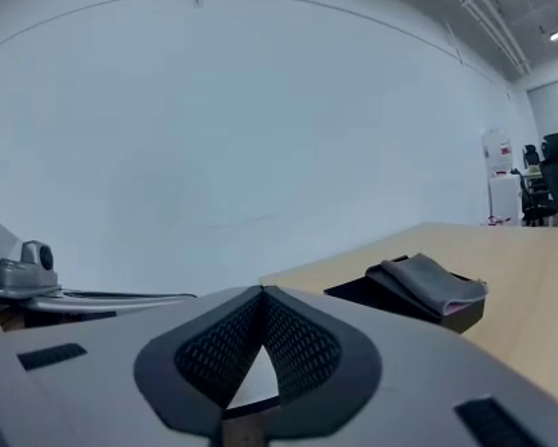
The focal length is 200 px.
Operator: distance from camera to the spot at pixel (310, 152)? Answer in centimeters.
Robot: Approximately 78.1 cm.
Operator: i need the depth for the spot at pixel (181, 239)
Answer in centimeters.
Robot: Approximately 66.7 cm.
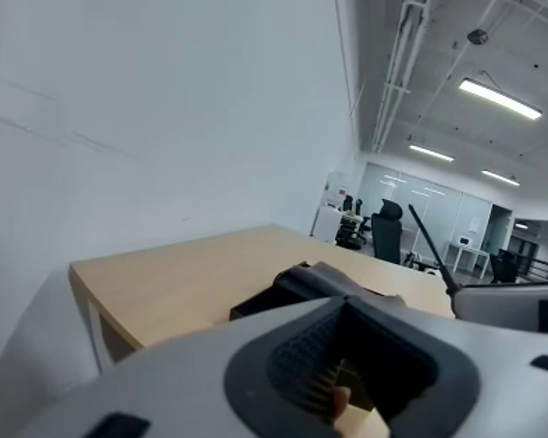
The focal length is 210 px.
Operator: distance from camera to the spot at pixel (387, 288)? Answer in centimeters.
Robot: Approximately 62.0 cm.
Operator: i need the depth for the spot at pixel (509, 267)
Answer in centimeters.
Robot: Approximately 145.8 cm.
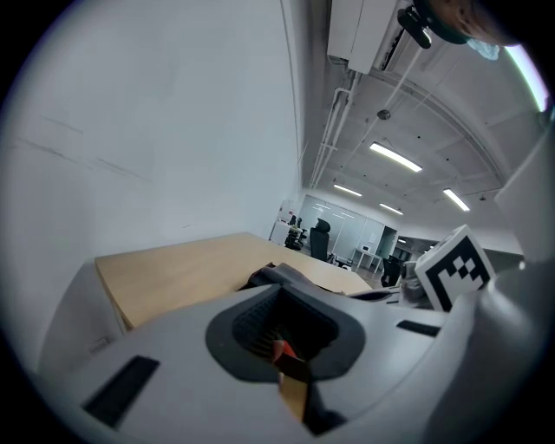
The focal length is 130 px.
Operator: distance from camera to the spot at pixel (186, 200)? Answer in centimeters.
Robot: Approximately 42.9 cm.
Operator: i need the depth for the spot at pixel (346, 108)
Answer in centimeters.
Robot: Approximately 127.3 cm.
